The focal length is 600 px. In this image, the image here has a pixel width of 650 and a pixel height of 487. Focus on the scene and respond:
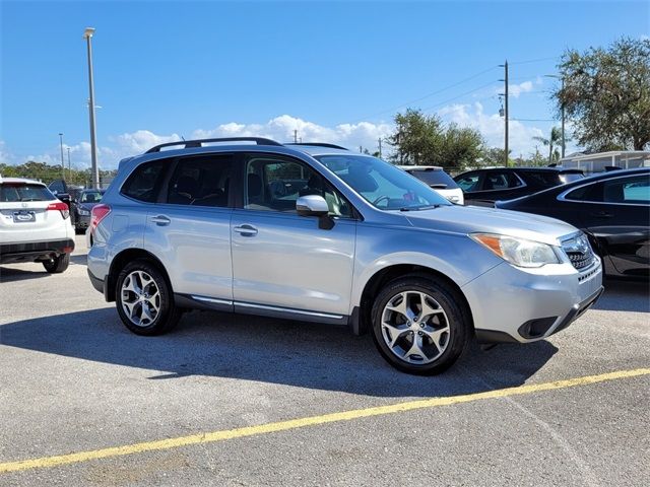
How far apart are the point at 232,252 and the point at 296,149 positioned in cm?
106

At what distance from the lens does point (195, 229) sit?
5.38 metres

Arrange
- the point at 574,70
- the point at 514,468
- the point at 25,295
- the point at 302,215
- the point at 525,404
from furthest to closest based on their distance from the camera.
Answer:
the point at 574,70 → the point at 25,295 → the point at 302,215 → the point at 525,404 → the point at 514,468

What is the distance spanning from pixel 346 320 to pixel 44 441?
2.26 meters

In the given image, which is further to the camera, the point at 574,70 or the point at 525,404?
the point at 574,70

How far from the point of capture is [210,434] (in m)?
3.58

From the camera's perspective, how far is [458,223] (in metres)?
4.40

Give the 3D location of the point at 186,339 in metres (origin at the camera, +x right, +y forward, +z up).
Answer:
(-1.31, 5.64, -0.91)

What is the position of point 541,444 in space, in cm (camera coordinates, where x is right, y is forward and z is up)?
(122, 337, -114)

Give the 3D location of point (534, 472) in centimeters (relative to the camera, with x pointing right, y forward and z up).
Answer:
(108, 307, -118)

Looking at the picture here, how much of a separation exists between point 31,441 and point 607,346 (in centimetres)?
453

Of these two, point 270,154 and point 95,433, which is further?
point 270,154

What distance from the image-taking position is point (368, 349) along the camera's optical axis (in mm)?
5184

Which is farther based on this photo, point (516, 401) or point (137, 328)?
point (137, 328)

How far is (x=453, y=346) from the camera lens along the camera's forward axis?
14.1 ft

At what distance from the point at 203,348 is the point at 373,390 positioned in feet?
5.95

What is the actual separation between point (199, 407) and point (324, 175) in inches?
81.3

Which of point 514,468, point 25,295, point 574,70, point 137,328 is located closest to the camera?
point 514,468

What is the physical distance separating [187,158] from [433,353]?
9.71ft

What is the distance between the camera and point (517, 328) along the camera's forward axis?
416 centimetres

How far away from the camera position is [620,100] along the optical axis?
33875 millimetres

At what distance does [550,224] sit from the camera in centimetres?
480

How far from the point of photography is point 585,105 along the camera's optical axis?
35188 millimetres
